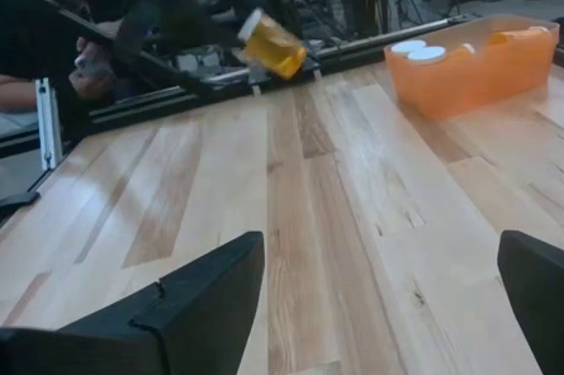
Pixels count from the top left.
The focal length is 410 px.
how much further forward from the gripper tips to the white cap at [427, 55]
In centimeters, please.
Around 41.2 centimeters

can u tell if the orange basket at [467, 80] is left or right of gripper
Right

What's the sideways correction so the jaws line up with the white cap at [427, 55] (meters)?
Right: 0.089 meters

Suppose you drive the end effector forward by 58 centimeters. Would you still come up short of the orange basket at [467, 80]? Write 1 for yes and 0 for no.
0

